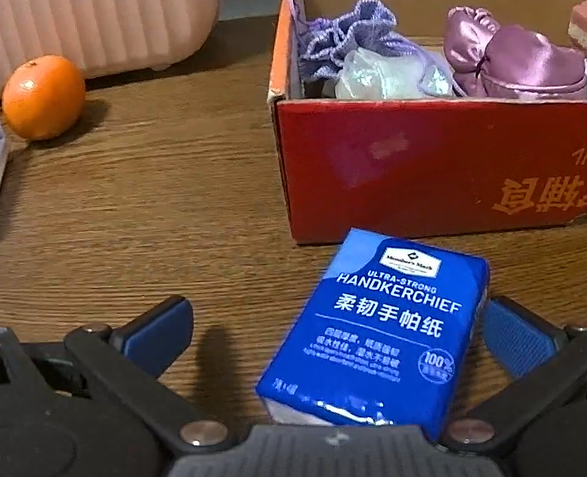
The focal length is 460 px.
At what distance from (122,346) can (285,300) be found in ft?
0.274

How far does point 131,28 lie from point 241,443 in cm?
32.0

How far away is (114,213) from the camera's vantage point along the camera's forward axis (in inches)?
8.82

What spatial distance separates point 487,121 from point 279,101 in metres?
0.073

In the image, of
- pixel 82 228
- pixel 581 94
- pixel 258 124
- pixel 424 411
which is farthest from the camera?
pixel 258 124

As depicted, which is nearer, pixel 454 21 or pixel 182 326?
pixel 182 326

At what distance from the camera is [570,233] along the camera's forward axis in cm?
18.5

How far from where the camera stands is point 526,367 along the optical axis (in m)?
0.106

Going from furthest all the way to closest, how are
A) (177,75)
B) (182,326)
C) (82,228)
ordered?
1. (177,75)
2. (82,228)
3. (182,326)

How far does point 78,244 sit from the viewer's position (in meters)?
0.210

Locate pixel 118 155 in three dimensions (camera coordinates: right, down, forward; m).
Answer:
(-0.108, -0.048, 0.262)

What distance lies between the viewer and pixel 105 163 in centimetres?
25.8

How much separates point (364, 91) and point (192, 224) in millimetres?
101

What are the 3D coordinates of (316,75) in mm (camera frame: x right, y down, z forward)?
(11, -80, 216)

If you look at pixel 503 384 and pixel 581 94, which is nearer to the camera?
pixel 503 384

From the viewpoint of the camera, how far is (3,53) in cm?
29.7

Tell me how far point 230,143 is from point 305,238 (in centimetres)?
9.5

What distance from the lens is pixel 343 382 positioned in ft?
0.406

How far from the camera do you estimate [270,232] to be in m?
0.205

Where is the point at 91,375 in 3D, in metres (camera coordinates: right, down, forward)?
(-0.040, 0.028, 0.082)

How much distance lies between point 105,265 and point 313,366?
0.388 ft

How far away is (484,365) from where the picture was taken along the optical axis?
0.487ft
